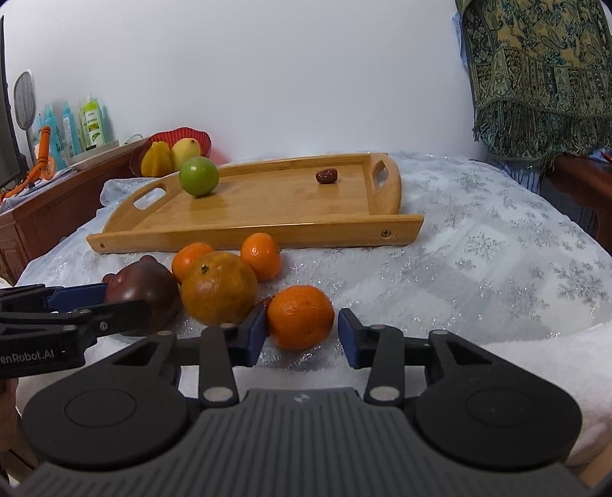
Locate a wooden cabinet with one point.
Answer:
(57,199)

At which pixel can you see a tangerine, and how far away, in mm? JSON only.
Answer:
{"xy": [300, 315], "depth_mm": 125}

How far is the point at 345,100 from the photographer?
2.173ft

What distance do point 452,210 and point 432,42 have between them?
0.574 metres

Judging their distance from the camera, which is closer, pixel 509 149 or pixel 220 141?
pixel 509 149

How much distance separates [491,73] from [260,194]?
626 millimetres

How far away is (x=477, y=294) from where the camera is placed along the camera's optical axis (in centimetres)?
17.3

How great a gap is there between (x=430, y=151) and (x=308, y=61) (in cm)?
40.2

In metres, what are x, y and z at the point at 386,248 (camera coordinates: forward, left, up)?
(0.231, -0.070, -0.003)

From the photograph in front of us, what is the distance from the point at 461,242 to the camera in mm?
227

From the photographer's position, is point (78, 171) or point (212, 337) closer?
point (212, 337)

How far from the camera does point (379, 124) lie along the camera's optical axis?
0.680 meters

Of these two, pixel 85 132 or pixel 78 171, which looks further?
pixel 85 132

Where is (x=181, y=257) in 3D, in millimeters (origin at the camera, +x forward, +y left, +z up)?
(213, 97, -10)

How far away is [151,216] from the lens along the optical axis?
36.3 centimetres

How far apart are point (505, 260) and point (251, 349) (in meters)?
0.218

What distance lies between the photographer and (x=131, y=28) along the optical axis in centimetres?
58.7

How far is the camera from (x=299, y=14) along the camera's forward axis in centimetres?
55.8

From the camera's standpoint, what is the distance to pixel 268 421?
0.048m
